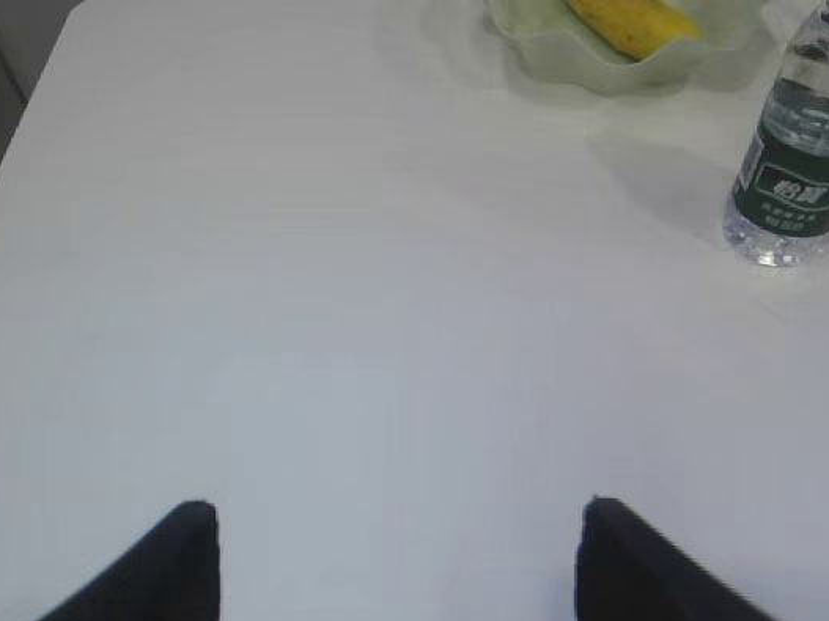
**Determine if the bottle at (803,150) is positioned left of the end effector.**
No.

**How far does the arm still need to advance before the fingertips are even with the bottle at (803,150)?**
Approximately 11.2 inches.

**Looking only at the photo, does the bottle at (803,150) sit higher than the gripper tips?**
Yes.

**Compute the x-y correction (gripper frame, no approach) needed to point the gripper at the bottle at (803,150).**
7.8 inches right, 1.1 inches up.

